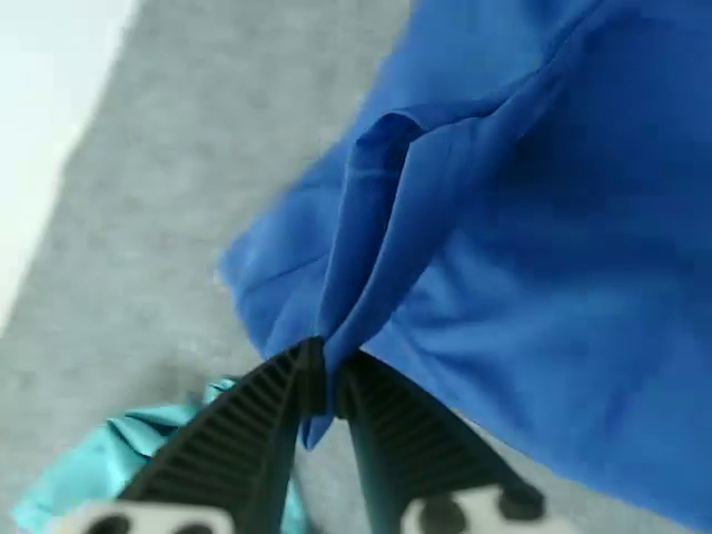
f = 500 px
> Need depth of the surface at <426, 512> from the camera. Answer in mm.
74 mm.
> Looking at this photo, what's the depth of the surface at <500, 183> in mm?
207 mm.
> For this image, determine the depth of the surface at <591, 174>. Answer in mm.
195 mm.
> How far back from the lens is the surface at <135, 299> in mm?
355 mm.
> How far does the camera sit from the surface at <66, 266> in mm?
396 mm.
> What distance separates the surface at <491, 438> from the camera in mm?
216 mm.
